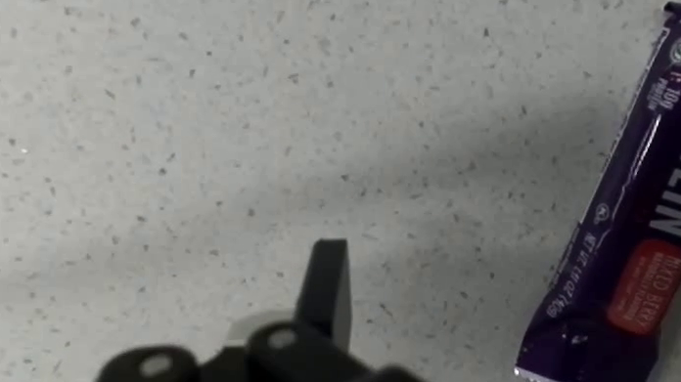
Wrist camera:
From the lens, the point at column 205, row 148 is about 25 cm away.
Going straight from the point at column 318, row 21 to the purple protein bar @ column 658, row 199 covers 12 cm.
The image puts the purple protein bar @ column 658, row 199 at a depth of 22 cm.
The camera is separated from the point at column 318, row 21 by 23 cm.
Out of the point at column 63, row 353 and the point at column 371, row 1, closest to the camera is the point at column 371, row 1.
From the camera's viewpoint, the farther of the point at column 169, row 25 and the point at column 19, row 353 is the point at column 19, row 353.
